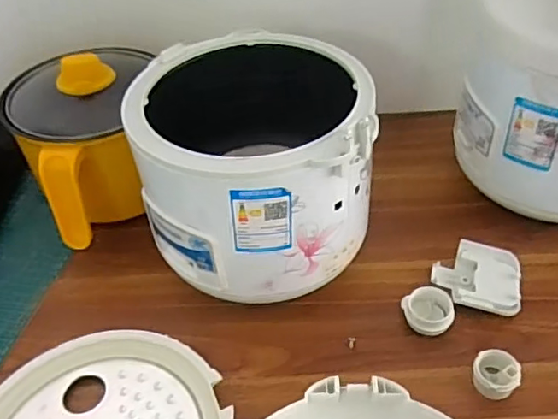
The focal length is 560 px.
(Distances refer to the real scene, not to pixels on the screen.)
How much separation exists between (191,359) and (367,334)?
0.497 feet

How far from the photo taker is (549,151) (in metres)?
0.50

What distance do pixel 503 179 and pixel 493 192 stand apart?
0.03m

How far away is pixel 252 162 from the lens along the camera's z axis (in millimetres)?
395

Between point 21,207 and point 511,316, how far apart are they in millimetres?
539

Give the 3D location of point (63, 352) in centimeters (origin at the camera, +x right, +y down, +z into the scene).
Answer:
(-17.9, 11.9, 47.0)

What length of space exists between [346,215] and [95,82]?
0.29 meters

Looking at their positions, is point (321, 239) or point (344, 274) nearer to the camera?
point (321, 239)

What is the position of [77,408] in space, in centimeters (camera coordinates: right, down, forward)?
(-16.1, 15.9, 45.1)

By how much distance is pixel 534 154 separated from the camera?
0.51 meters

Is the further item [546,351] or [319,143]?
[546,351]

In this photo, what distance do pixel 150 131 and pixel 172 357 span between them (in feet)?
0.62

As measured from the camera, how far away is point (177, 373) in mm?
461

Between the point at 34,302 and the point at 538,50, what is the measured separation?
0.51 metres

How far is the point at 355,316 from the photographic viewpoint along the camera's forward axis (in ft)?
1.63

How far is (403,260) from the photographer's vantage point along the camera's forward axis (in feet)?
1.79

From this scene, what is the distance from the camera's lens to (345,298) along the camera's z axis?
1.672 feet

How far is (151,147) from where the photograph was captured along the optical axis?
421 millimetres

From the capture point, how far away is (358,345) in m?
0.48

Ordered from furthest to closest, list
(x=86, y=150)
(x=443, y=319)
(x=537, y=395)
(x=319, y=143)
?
(x=86, y=150)
(x=443, y=319)
(x=537, y=395)
(x=319, y=143)

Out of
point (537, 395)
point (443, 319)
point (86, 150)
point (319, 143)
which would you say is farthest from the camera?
point (86, 150)

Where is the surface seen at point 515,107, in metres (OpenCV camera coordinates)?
(0.216, -0.093, 0.500)
